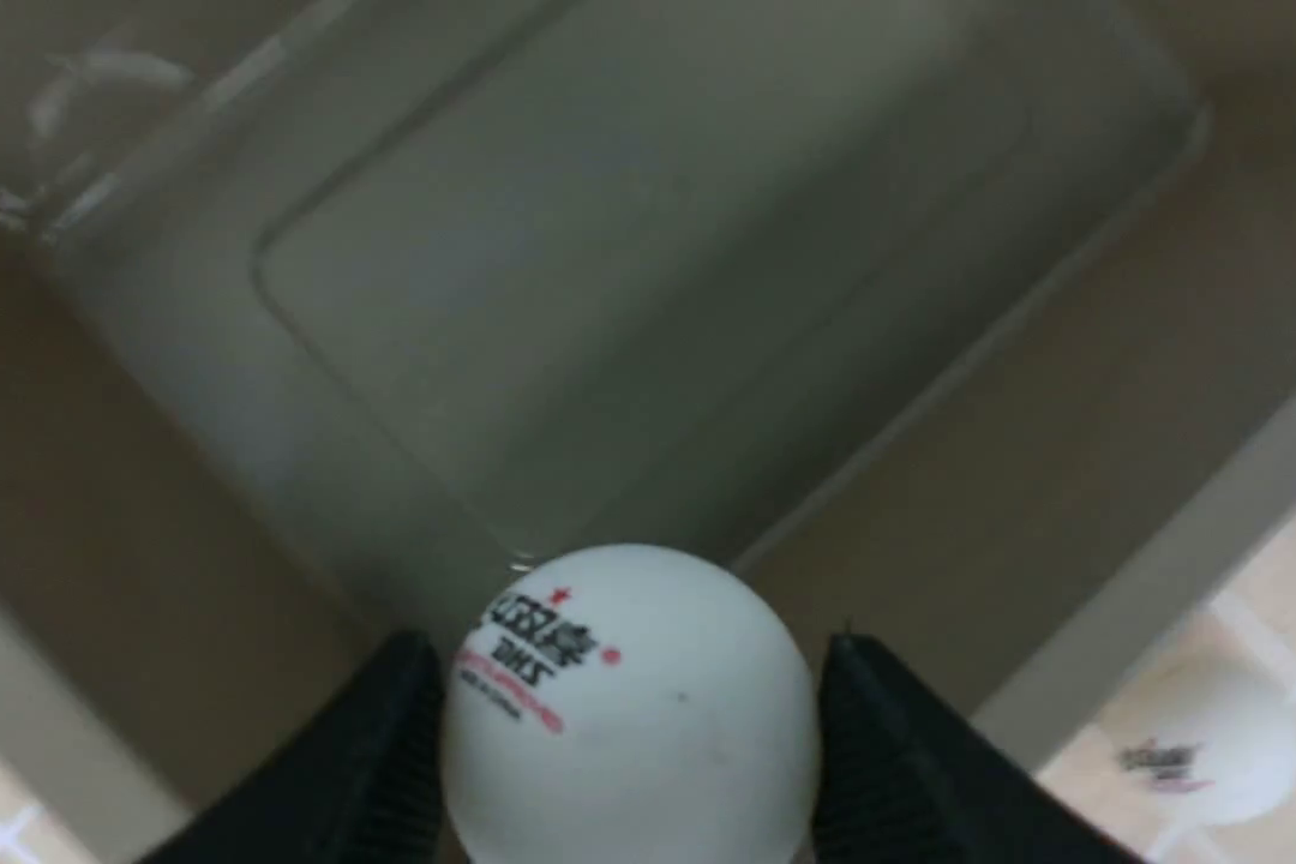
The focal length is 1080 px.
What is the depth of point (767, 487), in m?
0.252
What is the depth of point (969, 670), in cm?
17.2
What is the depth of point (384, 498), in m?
0.244
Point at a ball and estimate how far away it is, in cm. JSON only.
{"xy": [630, 727], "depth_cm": 9.5}
